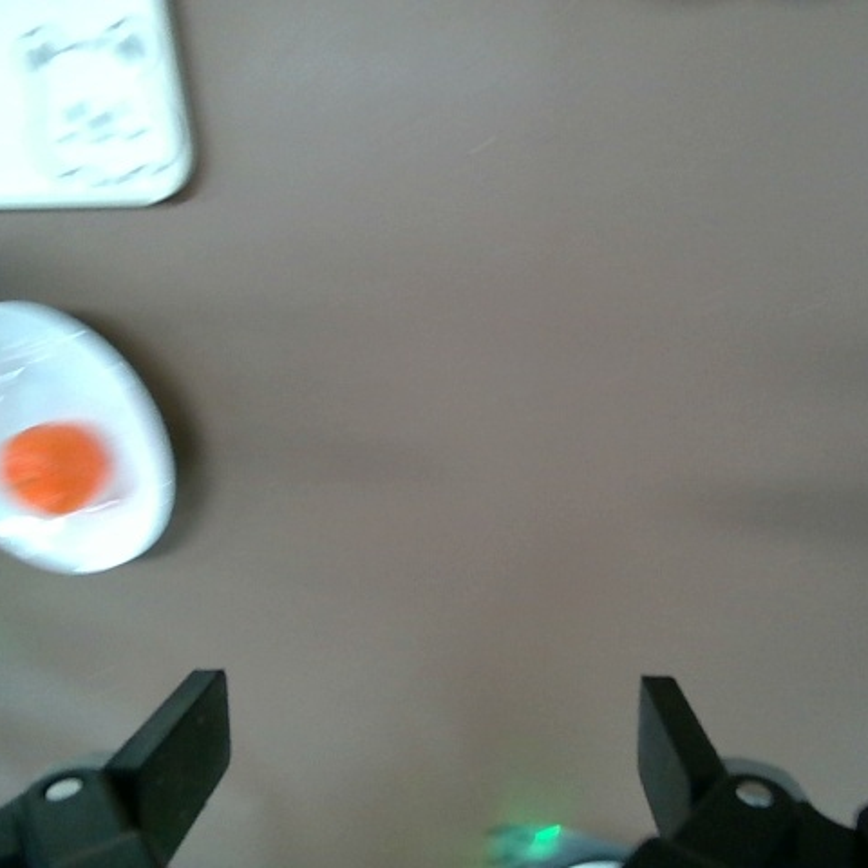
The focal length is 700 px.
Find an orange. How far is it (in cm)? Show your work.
Pixel: (53, 465)
Opposite edges: (54, 424), (54, 514)
Span in pixels = 514 − 424 = 90 px
Physical span ≈ 7.1 cm
Distance from the camera = focal length × physical span ÷ span in pixels = 700 × 7.1 ÷ 90 = 55.2 cm
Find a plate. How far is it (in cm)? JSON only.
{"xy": [4, 369], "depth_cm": 56.4}
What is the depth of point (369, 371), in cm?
49.6
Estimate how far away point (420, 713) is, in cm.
60.0
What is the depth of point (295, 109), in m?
0.44
